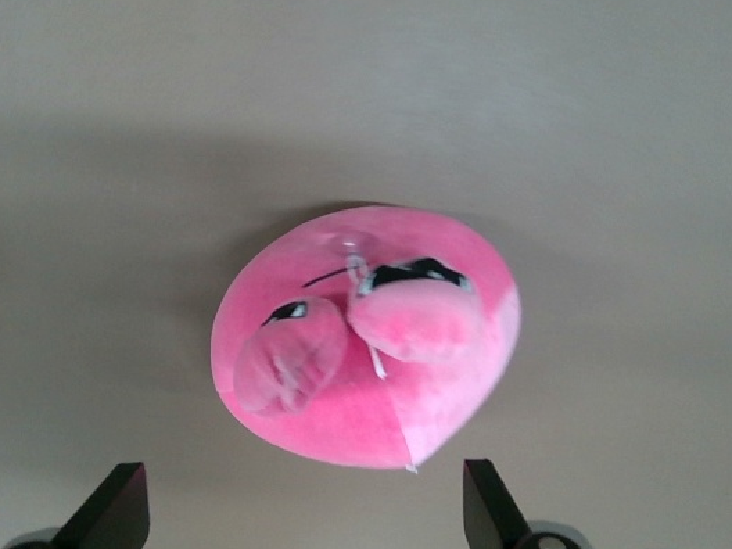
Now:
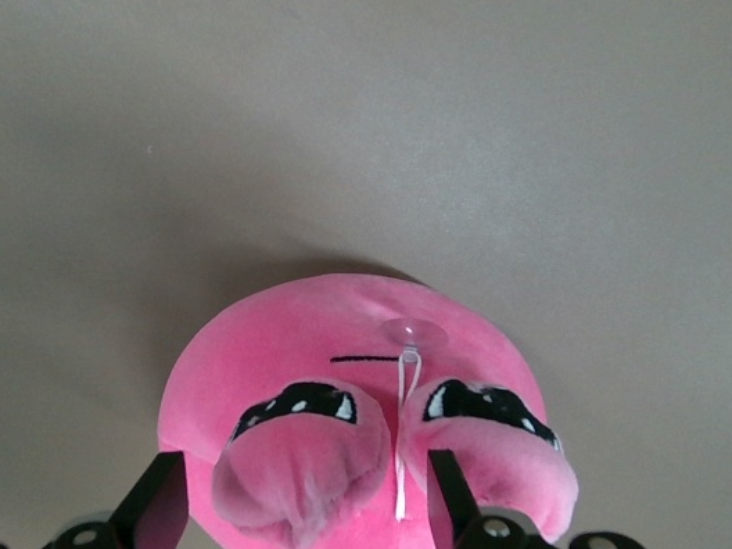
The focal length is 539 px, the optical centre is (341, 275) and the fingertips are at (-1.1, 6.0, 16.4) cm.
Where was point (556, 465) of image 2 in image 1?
[454, 295]
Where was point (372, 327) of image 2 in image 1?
[332, 252]
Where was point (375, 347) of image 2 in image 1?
[332, 265]
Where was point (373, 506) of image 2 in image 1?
[362, 377]
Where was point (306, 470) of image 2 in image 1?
[275, 355]
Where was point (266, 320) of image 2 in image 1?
[254, 277]
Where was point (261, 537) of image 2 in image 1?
[272, 412]
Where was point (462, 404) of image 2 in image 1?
[381, 278]
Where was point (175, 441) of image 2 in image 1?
[225, 387]
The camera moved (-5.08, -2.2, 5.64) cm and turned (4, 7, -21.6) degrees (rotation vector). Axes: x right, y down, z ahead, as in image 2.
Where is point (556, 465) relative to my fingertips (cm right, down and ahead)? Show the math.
Match in image 1: (454, 295)
Lens distortion: small
Without the rotation = (454, 295) rotated by (-4, -7, 21.6) degrees = (367, 359)
Parallax in x = 367 - 556 = -189 px
Pixels from centre = 367 - 341 = 26 px
Depth = (focal length * move right - pixels from centre * move ahead) / parallax = (539 * (-5.08) - 26 * 5.64) / (-189) = (-2738.12 - 146.64) / (-189) = -2884.76 / (-189) = 15.3 cm
Right of the camera = (x - centre x) * depth / focal length = (556 - 341) * 15.3 / 539 = 6.1 cm
Down from the camera = (y - centre y) * depth / focal length = (465 - 275) * 15.3 / 539 = 5.4 cm
From the fingertips = (right, down, depth) - fingertips = (6.1, 5.4, 15.3) - (-1.1, 6.0, 16.4) = (7.2, -0.6, -1.1) cm
Between the fingers? no
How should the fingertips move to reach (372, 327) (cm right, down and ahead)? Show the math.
Match in image 1: (332, 252)
Lens distortion: small
Without the rotation = (332, 252) rotated by (-4, -7, 21.6) degrees = (269, 275)
Parallax in x = 269 - 372 = -103 px
Pixels from centre = 269 - 341 = -72 px
Depth = (focal length * move right - pixels from centre * move ahead) / parallax = (539 * (-5.08) - (-72) * 5.64) / (-103) = (-2738.12 - (-406.08)) / (-103) = -2332.04 / (-103) = 22.6 cm
Right of the camera = (x - centre x) * depth / focal length = (372 - 341) * 22.6 / 539 = 1.3 cm
Down from the camera = (y - centre y) * depth / focal length = (327 - 275) * 22.6 / 539 = 2.2 cm
From the fingertips = (right, down, depth) - fingertips = (1.3, 2.2, 22.6) - (-1.1, 6.0, 16.4) = (2.4, -3.8, 6.2) cm
Between the fingers? no
